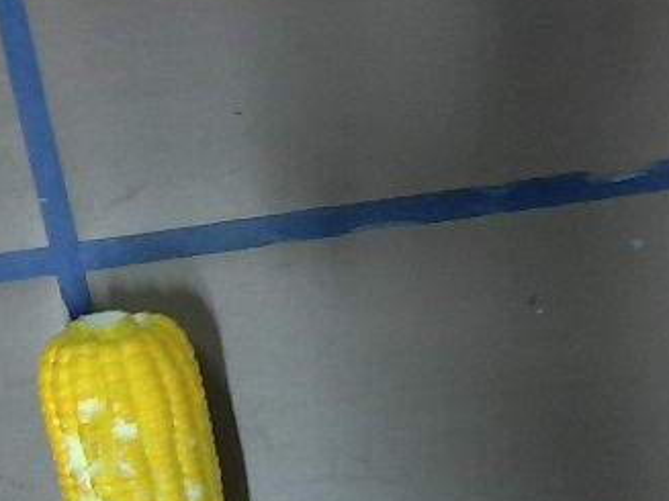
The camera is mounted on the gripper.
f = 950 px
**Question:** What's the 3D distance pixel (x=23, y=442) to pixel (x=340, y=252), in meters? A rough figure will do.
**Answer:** 0.13

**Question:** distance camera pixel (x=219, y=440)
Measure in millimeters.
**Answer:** 326

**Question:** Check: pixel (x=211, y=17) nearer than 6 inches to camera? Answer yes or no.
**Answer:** No.

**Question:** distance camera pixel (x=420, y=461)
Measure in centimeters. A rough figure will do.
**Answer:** 33

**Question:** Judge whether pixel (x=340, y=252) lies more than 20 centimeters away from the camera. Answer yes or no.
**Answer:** Yes.

